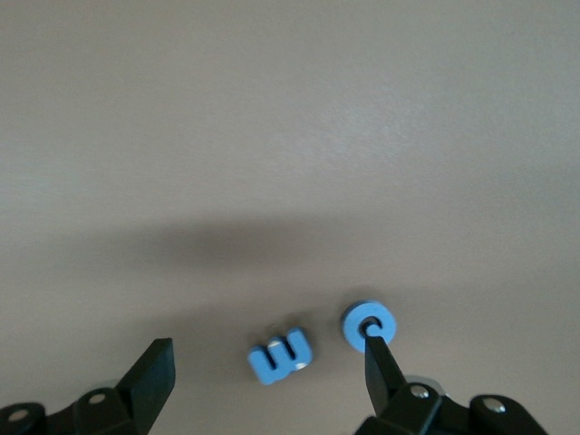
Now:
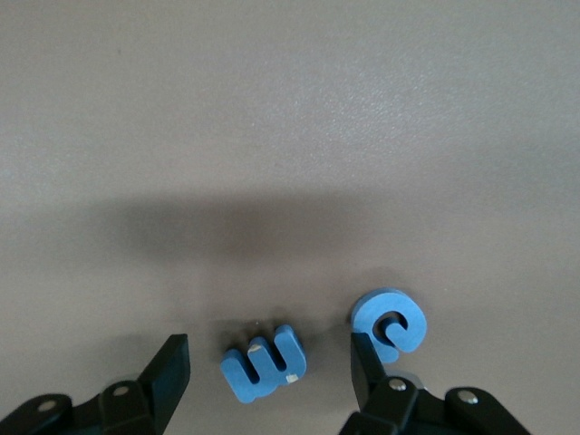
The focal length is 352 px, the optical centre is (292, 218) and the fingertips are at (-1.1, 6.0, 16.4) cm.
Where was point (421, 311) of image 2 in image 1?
[392, 316]
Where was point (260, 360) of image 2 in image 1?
[276, 352]
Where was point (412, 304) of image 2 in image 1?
[386, 311]
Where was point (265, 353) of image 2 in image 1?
[280, 347]
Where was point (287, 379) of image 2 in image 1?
[297, 366]
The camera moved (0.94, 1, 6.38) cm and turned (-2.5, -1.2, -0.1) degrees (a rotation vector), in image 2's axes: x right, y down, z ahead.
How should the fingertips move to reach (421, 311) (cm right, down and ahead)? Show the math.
In image 1: (392, 316)
Lens distortion: small
With the camera's turn undone = (392, 316) rotated by (2.5, 1.2, 0.1) degrees = (399, 300)
Disparity in x = 399 - 421 = -22 px
Pixels from centre = 399 - 292 = 107 px
Depth = (focal length · move right - pixels from centre · move ahead) / disparity = (352 · 0.94 - 107 · 6.38) / (-22) = (330.88 - 682.66) / (-22) = -351.78 / (-22) = 16.0 cm
Right of the camera = (x - centre x) · depth / focal length = (421 - 292) · 16.0 / 352 = 5.9 cm
Down from the camera = (y - centre y) · depth / focal length = (311 - 218) · 16.0 / 352 = 4.2 cm
Offset = (right, down, depth) - fingertips = (5.9, 4.2, 16.0) - (-1.1, 6.0, 16.4) = (7.0, -1.8, -0.4) cm
Would the fingertips close on that exact spot? no
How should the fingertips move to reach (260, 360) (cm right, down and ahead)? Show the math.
In image 1: (276, 352)
Lens distortion: small
With the camera's turn undone = (276, 352) rotated by (2.5, 1.2, 0.1) degrees = (283, 335)
Disparity in y = 335 - 360 = -25 px
Pixels from centre = 335 - 218 = 117 px
Depth = (focal length · move down - pixels from centre · move ahead) / disparity = (352 · 1 - 117 · 6.38) / (-25) = (352 - 746.46) / (-25) = -394.46 / (-25) = 15.8 cm
Right of the camera = (x - centre x) · depth / focal length = (260 - 292) · 15.8 / 352 = -1.4 cm
Down from the camera = (y - centre y) · depth / focal length = (360 - 218) · 15.8 / 352 = 6.4 cm
Offset = (right, down, depth) - fingertips = (-1.4, 6.4, 15.8) - (-1.1, 6.0, 16.4) = (-0.3, 0.4, -0.6) cm
Would the fingertips close on that exact spot? yes
